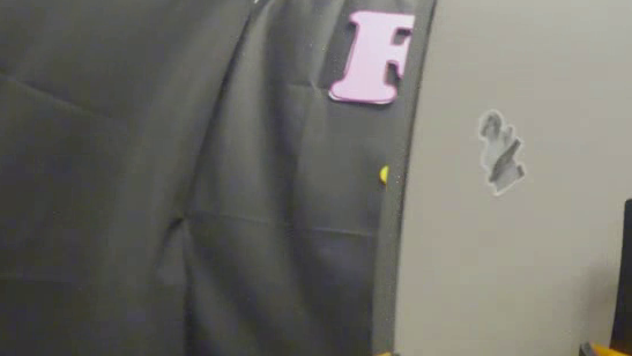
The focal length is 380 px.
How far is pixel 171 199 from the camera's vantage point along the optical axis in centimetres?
100.3

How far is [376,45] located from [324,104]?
10.96 inches

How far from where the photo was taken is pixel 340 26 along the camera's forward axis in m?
1.167

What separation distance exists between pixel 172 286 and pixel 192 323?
0.443ft

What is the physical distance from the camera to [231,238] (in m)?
1.026

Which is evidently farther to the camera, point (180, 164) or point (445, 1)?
point (180, 164)

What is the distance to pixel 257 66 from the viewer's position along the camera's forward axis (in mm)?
1168

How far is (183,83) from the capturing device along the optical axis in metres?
1.025

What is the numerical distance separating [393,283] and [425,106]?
7.71 inches

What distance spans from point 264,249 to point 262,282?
0.102m

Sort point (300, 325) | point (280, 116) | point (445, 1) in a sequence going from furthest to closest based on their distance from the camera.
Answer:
point (280, 116), point (300, 325), point (445, 1)

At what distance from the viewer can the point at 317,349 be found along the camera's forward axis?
0.915 m

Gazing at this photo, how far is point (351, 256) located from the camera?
0.950 meters

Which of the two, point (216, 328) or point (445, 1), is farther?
point (216, 328)

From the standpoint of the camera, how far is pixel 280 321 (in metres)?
0.952

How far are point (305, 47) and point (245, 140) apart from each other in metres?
0.388

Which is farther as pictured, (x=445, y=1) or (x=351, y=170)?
(x=351, y=170)

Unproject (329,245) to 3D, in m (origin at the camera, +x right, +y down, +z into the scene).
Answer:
(0.030, 0.199, 0.970)

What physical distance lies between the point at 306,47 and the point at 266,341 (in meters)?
0.999

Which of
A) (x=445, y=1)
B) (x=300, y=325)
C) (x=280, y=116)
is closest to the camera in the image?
(x=445, y=1)

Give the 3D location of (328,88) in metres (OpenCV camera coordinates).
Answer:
(0.027, -0.302, 1.101)

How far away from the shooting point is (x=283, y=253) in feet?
3.254

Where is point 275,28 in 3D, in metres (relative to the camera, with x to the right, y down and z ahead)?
(-0.184, -0.569, 1.206)
